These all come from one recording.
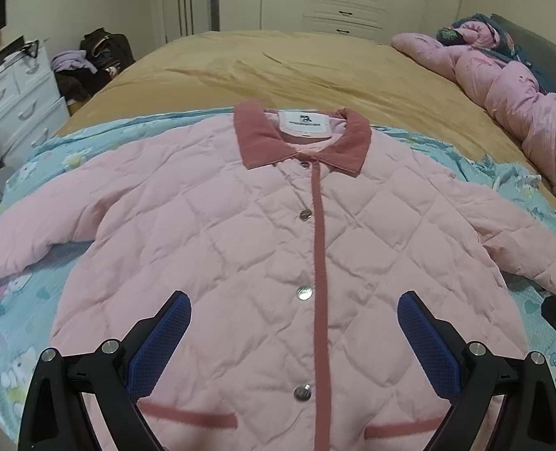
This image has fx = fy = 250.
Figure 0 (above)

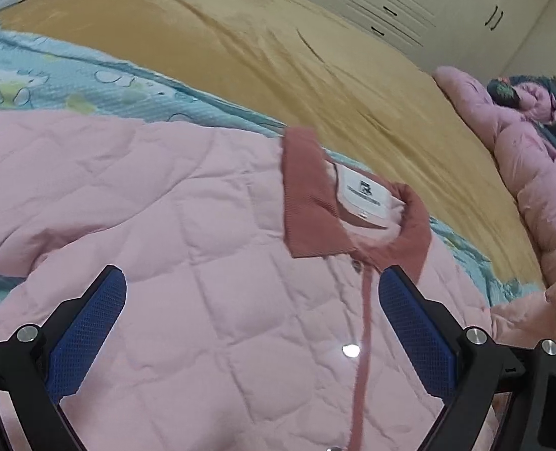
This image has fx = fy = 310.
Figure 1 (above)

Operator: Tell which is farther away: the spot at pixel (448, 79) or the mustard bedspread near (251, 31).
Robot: the spot at pixel (448, 79)
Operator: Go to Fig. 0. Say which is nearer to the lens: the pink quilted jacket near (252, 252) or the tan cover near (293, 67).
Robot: the pink quilted jacket
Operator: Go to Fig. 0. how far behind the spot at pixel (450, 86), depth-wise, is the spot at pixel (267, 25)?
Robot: 1.022m
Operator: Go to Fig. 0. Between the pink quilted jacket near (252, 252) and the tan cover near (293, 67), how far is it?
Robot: 0.689m
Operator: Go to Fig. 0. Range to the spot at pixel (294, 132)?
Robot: 0.394m
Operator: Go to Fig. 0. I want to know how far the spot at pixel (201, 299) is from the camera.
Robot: 0.224m
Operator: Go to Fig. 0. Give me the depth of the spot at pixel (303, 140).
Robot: 0.391m
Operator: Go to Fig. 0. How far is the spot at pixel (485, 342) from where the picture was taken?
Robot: 0.179m
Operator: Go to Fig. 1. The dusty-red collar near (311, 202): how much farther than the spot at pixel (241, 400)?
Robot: 0.120m
